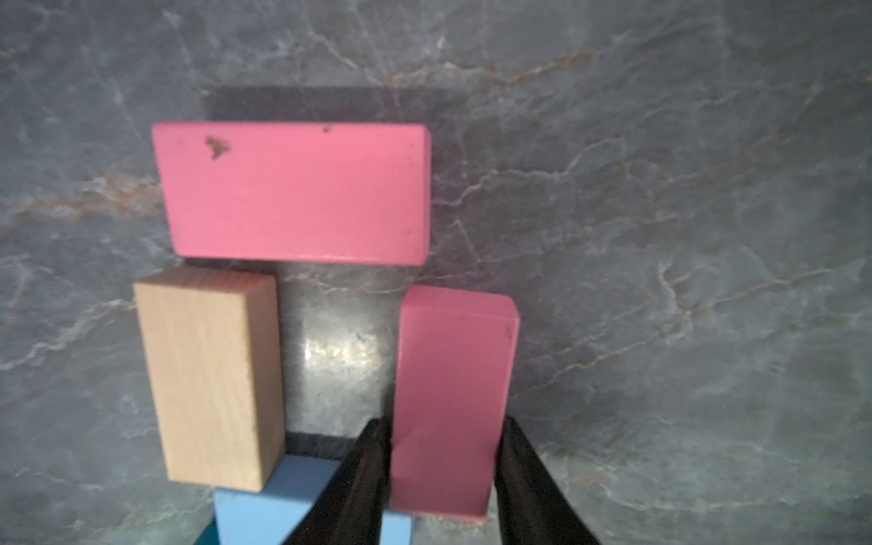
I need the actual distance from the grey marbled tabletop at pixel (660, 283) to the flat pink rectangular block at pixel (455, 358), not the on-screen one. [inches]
2.3 in.
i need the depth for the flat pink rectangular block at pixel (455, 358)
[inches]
3.0 in.
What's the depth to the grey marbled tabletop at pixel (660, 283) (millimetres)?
83 mm.
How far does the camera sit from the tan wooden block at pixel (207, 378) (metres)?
0.082 m.
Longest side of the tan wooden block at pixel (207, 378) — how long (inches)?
2.4 in.
